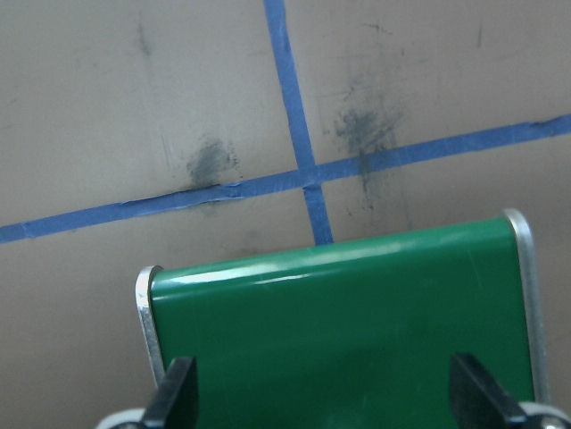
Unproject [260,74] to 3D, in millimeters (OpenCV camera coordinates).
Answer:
(-17, -76, 229)

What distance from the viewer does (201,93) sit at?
9.16 inches

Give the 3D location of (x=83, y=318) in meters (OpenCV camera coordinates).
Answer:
(-0.128, 0.066, 0.255)

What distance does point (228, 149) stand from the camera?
0.236 meters

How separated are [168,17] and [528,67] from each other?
19.7 centimetres

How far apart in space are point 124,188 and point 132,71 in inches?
2.62

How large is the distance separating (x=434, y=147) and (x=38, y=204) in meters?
0.234

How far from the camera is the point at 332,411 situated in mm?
177

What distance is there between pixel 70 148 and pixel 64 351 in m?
0.127

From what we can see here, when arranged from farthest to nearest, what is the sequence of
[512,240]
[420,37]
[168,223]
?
1. [168,223]
2. [420,37]
3. [512,240]

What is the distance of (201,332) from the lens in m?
0.175

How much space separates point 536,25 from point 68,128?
265mm

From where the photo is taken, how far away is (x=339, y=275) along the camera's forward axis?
16.9cm

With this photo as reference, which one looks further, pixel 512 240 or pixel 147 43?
pixel 147 43

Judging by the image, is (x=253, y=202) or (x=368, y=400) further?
(x=253, y=202)

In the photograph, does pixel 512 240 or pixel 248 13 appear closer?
pixel 512 240

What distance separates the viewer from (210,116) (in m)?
0.234

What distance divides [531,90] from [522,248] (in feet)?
0.347

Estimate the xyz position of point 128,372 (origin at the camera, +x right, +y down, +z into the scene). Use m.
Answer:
(-0.102, 0.100, 0.257)

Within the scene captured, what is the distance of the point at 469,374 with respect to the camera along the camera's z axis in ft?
0.422

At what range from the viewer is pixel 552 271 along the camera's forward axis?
230 mm

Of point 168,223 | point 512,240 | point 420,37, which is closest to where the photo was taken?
point 512,240

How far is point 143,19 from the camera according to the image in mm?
230
